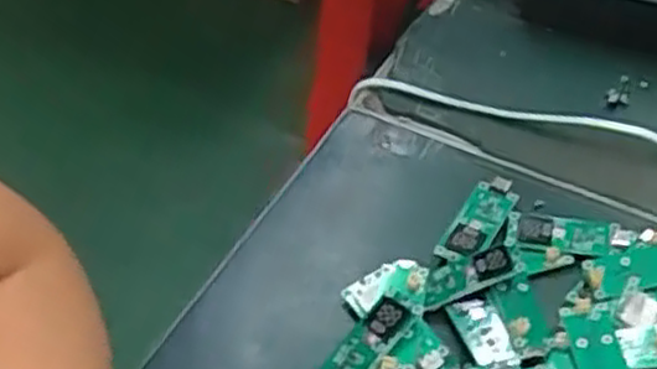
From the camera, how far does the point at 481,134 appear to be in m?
0.415

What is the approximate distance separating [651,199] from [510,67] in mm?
104

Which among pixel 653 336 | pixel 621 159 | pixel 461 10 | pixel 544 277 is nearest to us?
pixel 653 336

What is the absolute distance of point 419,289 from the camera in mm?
344

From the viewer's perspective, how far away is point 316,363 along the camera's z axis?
13.41 inches

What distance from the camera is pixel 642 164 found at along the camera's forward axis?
39.5 centimetres

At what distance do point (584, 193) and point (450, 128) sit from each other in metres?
0.071

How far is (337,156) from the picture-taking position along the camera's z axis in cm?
41.2

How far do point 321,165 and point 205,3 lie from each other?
1.327m

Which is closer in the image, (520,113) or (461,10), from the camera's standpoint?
(520,113)

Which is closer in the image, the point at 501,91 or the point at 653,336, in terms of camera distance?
the point at 653,336

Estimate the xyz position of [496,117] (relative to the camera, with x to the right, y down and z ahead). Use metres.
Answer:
(0.079, -0.032, 0.417)

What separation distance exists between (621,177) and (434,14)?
0.474ft

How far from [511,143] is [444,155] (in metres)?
0.032

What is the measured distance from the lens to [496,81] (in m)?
0.428

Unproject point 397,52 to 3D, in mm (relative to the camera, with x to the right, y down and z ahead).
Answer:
(35, -66, 451)

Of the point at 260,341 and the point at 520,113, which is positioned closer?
the point at 260,341

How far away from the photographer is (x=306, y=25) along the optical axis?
1.565 m

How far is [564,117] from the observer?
0.409 m

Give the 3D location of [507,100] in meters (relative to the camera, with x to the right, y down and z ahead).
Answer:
(0.085, -0.040, 0.419)

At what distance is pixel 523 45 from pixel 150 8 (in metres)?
1.408

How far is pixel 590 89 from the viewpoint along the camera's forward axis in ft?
1.380

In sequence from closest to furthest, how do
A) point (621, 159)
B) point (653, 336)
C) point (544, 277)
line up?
point (653, 336)
point (544, 277)
point (621, 159)
